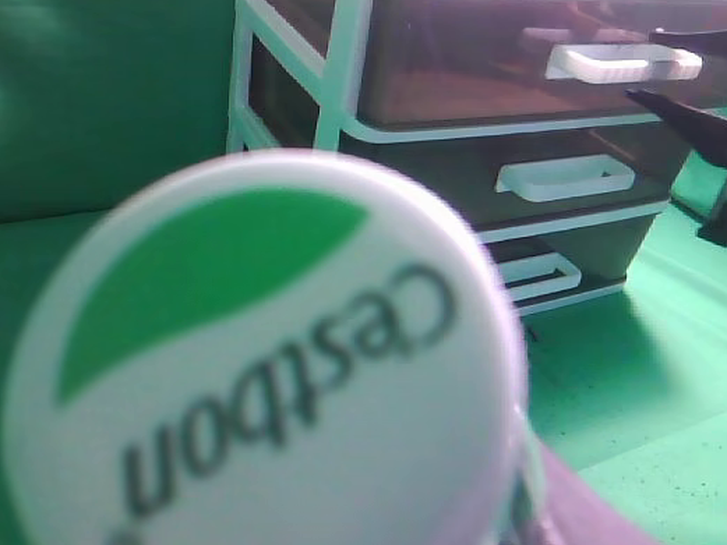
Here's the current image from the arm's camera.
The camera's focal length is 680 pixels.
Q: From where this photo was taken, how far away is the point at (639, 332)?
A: 611 mm.
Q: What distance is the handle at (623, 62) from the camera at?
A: 419 mm.
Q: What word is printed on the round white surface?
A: It reads "Cestbon".
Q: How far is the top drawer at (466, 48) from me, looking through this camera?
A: 395 mm.
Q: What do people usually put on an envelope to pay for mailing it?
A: A postage stamp
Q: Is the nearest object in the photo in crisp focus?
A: No, it looks blurry.
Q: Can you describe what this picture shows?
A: A round white object with a green shape and printed lettering is held close to the camera, with a white-framed drawer unit standing on a green surface behind it.
